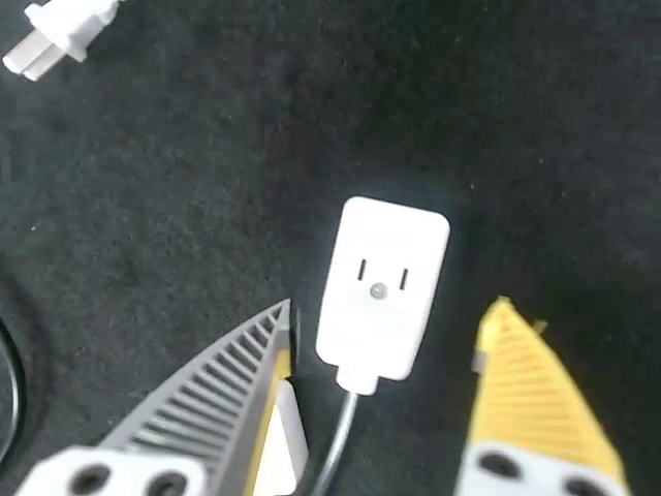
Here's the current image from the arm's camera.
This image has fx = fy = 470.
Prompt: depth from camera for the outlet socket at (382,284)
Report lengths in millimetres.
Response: About 129 mm.

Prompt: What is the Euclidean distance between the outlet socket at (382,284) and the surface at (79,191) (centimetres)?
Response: I get 11.4 cm.

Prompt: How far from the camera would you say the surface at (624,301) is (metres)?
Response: 0.145 m, roughly.

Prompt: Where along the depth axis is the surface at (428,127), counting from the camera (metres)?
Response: Approximately 0.151 m.

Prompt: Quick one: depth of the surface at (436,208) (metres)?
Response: 0.152 m or so.

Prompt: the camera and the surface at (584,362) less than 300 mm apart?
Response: yes

